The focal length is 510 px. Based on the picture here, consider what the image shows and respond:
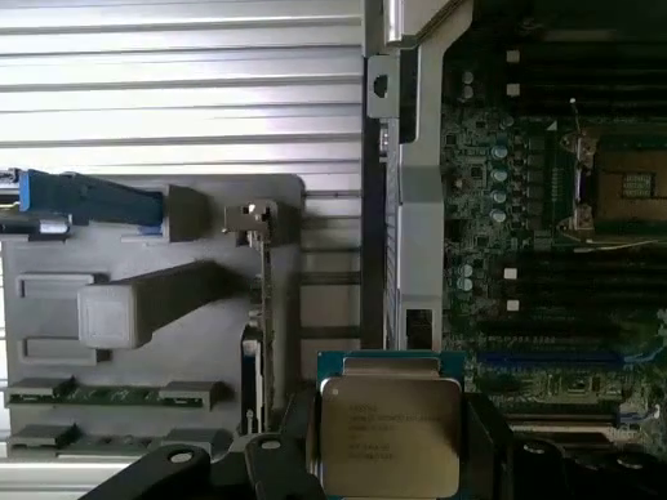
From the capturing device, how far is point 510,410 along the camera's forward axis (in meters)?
0.34

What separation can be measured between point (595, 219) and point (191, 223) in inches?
10.71

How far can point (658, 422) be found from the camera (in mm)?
335

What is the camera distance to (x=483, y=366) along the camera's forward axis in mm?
343

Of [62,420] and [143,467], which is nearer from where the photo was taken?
[143,467]

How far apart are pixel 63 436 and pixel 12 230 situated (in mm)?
150

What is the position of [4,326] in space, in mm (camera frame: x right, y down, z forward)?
(-242, 57, 375)

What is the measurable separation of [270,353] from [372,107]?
0.16 metres

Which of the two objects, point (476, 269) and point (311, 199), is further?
point (311, 199)

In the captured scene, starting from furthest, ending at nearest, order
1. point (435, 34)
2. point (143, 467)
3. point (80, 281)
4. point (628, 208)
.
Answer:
point (80, 281) > point (628, 208) > point (435, 34) > point (143, 467)

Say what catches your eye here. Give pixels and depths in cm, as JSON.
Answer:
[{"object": "cpu", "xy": [390, 434], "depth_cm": 13.4}]

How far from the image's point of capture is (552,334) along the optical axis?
0.34 m

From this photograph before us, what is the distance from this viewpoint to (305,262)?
36.4cm

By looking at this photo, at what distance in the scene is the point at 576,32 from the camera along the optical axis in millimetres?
321

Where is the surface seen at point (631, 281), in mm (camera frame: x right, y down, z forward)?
(200, 21, 332)

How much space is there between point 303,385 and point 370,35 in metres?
0.23

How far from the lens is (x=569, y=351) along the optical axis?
338mm

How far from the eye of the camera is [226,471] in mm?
100
